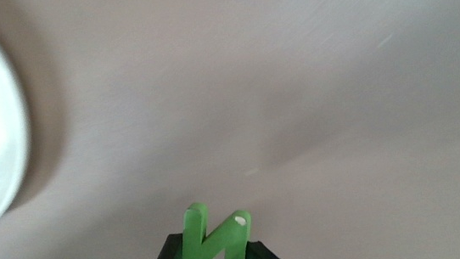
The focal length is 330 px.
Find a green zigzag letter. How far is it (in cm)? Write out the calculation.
Location: (230, 237)
Edges: (183, 238), (245, 248)
Span in pixels = √((245 - 183)² + (248 - 238)²) = 63 px
Real span ≈ 2.7 cm
Depth = focal length · real span / span in pixels = 330 · 2.7 / 63 = 14.1 cm
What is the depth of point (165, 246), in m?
0.14
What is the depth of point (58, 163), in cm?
24.5
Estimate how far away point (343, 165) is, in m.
0.23
